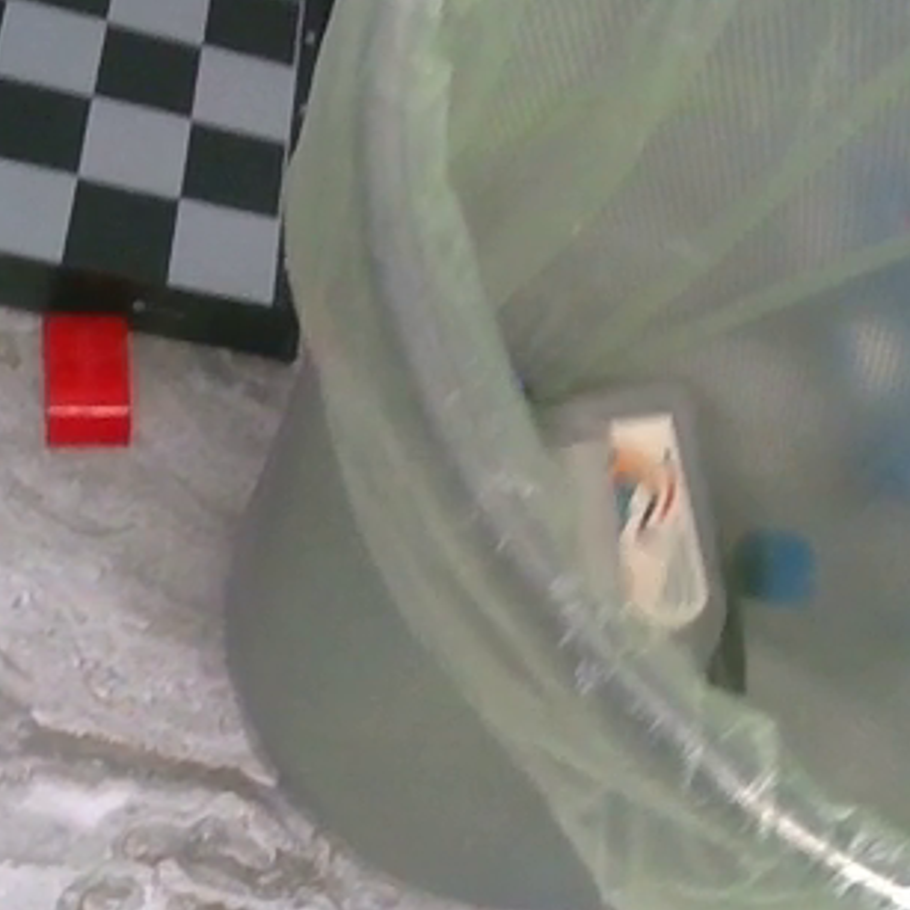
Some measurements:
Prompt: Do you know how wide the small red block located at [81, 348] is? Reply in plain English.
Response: The width across the small red block located at [81, 348] works out to 3.1 centimeters.

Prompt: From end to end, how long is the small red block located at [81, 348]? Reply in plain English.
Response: Based on the photo, the length of the small red block located at [81, 348] is estimated at 5.2 centimeters.

